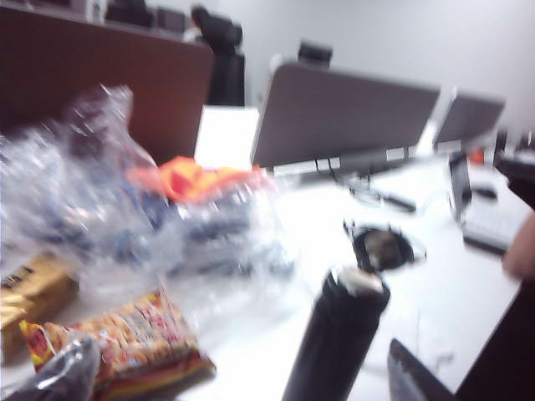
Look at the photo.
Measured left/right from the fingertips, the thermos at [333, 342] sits 61 mm to the right.
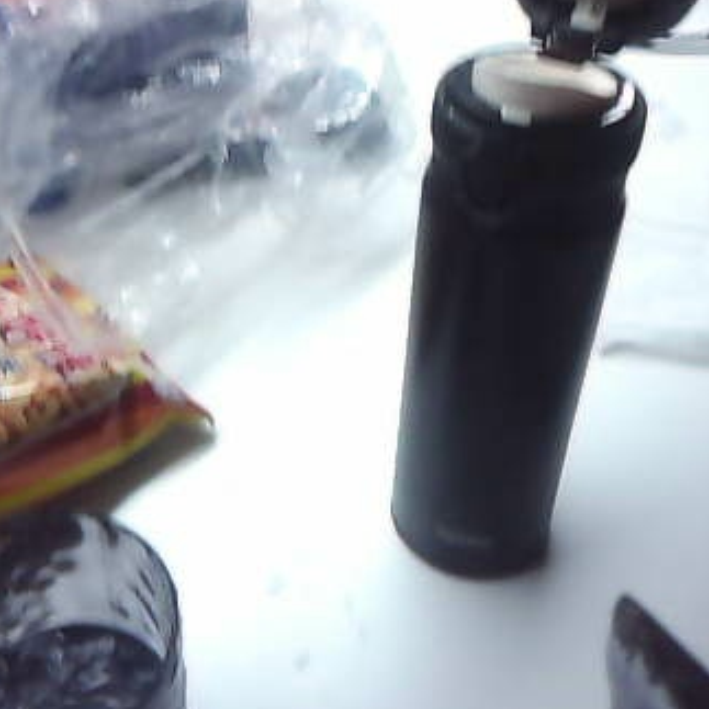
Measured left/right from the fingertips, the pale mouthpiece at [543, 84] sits 74 mm to the right.
